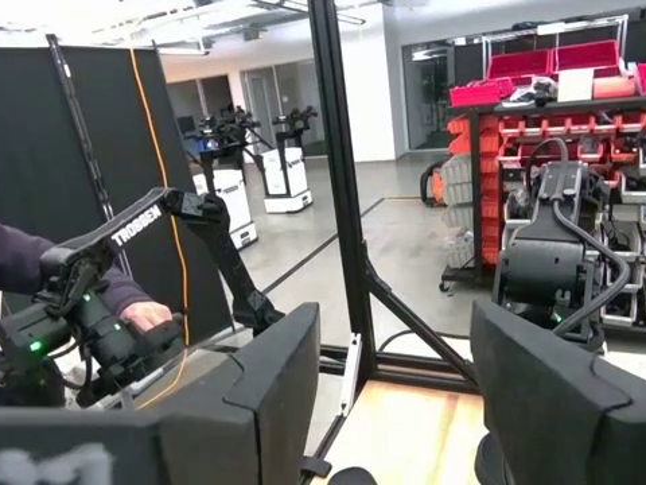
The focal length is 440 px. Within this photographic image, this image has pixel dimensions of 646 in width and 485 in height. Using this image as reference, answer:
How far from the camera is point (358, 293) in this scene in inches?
32.15

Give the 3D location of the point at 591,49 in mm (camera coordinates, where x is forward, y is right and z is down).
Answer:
(3285, 2128, -1531)

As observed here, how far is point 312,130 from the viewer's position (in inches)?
234.26

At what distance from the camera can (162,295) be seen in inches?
100.87

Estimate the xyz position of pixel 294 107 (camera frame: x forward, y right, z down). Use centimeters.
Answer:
(568.7, -36.4, -175.4)

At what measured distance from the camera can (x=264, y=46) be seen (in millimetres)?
5503

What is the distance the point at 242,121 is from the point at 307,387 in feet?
15.19

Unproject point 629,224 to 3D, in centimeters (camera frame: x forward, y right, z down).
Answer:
(203.3, 151.3, -9.0)

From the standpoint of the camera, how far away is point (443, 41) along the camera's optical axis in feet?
17.35

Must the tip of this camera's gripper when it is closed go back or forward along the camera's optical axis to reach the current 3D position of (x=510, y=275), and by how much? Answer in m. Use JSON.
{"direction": "forward", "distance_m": 0.264}

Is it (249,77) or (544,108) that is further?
(249,77)

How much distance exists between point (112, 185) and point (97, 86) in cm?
48.1

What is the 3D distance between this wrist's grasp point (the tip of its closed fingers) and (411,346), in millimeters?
876

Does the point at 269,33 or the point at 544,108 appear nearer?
the point at 544,108

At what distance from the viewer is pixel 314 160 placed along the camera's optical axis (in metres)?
6.43

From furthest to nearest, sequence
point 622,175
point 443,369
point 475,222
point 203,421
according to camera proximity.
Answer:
1. point 475,222
2. point 622,175
3. point 443,369
4. point 203,421

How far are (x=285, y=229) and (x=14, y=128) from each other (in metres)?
3.22

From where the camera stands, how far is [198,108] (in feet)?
17.86

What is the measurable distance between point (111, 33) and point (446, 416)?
212.75 inches

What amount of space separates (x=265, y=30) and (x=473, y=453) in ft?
18.77

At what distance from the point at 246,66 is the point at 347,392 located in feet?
17.79

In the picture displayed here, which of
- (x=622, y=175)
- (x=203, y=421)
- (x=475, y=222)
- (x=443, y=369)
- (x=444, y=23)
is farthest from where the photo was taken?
(x=444, y=23)

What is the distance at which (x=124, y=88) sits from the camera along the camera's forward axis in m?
2.31

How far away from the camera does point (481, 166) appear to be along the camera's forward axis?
2.58 meters

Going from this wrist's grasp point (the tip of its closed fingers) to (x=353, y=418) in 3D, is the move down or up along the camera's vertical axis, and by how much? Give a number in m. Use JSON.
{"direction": "down", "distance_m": 0.302}

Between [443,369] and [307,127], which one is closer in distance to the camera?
[443,369]

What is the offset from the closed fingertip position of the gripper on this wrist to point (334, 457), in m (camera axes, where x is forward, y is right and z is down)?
(0.599, 0.002, 0.333)
